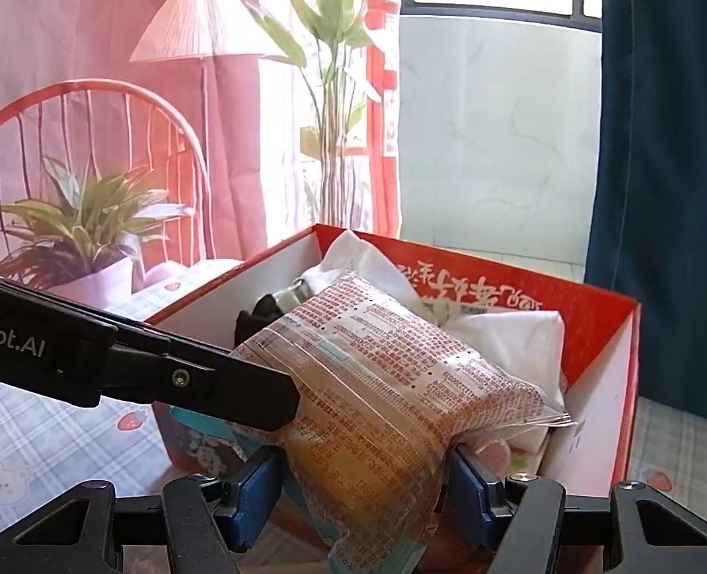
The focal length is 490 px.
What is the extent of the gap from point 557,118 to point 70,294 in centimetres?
179.9

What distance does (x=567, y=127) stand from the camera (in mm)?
1758

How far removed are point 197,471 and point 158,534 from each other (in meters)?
0.28

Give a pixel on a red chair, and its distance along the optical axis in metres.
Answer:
(70,141), 0.513 metres

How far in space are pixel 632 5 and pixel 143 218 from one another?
62.9 cm

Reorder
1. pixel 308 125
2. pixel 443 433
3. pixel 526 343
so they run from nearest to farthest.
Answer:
pixel 443 433, pixel 526 343, pixel 308 125

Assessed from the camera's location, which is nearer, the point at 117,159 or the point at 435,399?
the point at 435,399

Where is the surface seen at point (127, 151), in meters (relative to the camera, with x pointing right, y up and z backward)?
(-0.295, 0.183, -0.585)

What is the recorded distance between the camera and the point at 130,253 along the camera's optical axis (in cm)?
63.4

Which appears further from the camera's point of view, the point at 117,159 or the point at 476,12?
the point at 476,12

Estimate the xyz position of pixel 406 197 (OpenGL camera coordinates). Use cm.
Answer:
(22.6, 39.0, -212.0)

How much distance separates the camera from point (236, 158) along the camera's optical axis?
742 millimetres

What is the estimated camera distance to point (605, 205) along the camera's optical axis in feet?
1.37

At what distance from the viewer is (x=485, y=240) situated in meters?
2.07

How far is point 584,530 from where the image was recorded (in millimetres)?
81

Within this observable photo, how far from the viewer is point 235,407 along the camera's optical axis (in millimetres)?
130

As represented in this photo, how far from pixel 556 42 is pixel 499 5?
0.29 m

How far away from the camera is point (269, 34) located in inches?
27.88

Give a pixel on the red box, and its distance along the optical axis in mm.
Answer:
(628,379), 259 mm
